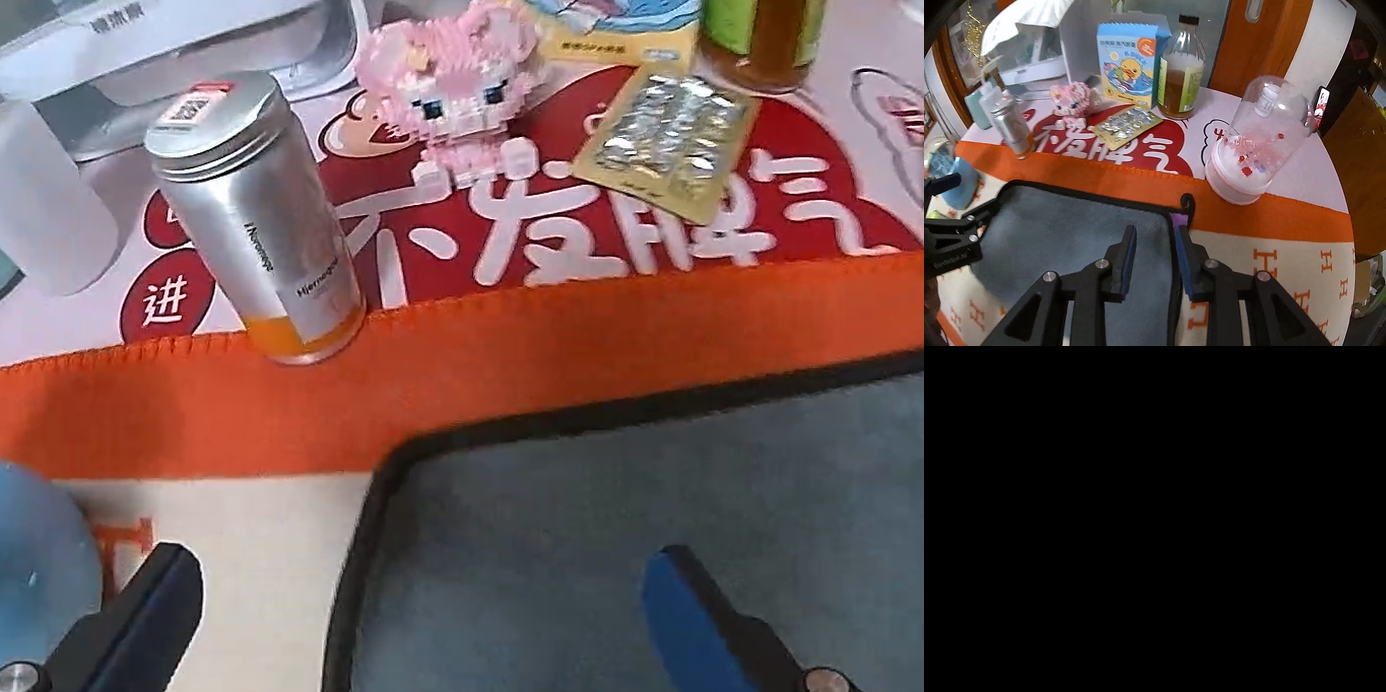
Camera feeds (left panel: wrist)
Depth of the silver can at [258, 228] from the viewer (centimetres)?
20.0 cm
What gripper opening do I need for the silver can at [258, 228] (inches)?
1.9 in
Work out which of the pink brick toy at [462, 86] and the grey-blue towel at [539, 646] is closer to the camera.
the grey-blue towel
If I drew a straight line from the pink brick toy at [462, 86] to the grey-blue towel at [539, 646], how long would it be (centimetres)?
22.4 cm
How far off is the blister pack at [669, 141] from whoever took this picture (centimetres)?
28.3 cm
